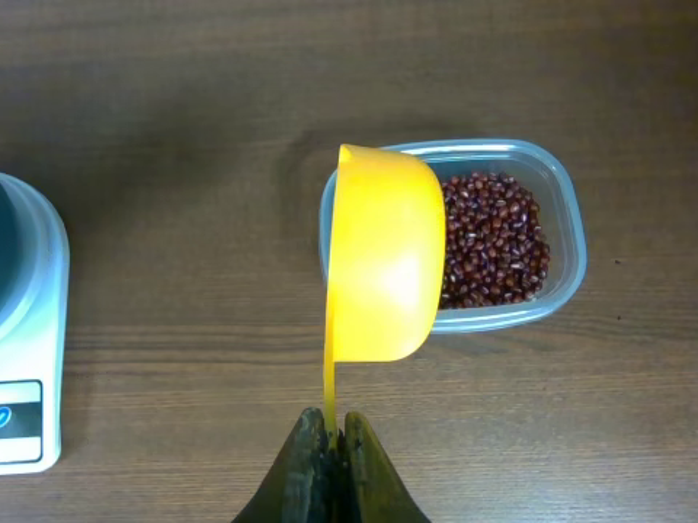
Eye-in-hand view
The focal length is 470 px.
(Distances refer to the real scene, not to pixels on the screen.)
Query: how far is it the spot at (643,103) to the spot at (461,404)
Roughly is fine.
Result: The actual distance between the spot at (643,103) and the spot at (461,404) is close to 29 centimetres.
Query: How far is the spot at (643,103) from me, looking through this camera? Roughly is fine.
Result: The depth of the spot at (643,103) is 40 centimetres.
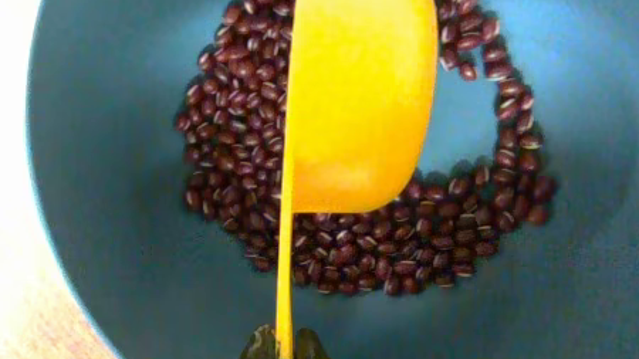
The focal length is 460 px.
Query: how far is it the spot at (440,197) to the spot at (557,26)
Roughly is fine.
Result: The actual distance between the spot at (440,197) and the spot at (557,26) is close to 6 centimetres.
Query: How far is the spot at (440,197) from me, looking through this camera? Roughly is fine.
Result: The depth of the spot at (440,197) is 16 centimetres.
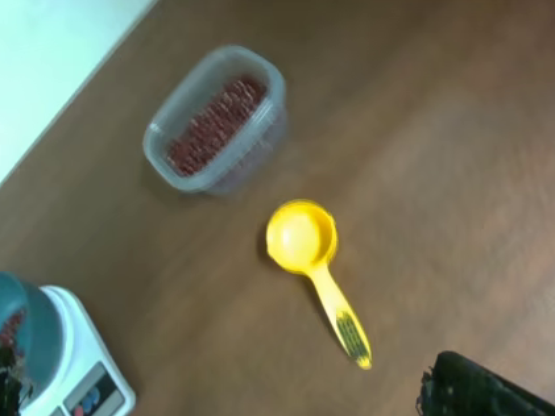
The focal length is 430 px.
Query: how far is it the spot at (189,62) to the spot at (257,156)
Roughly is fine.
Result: The actual distance between the spot at (189,62) and the spot at (257,156) is close to 23 centimetres.
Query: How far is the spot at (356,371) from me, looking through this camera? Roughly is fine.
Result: The depth of the spot at (356,371) is 38 centimetres.
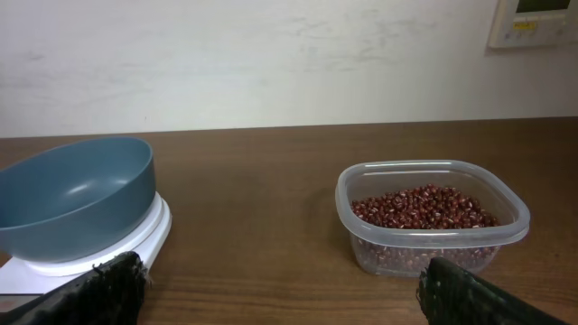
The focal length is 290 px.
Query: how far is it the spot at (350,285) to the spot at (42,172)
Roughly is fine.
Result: The actual distance between the spot at (350,285) and the spot at (42,172) is close to 37 centimetres.
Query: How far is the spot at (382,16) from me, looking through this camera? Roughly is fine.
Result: The depth of the spot at (382,16) is 51 centimetres.
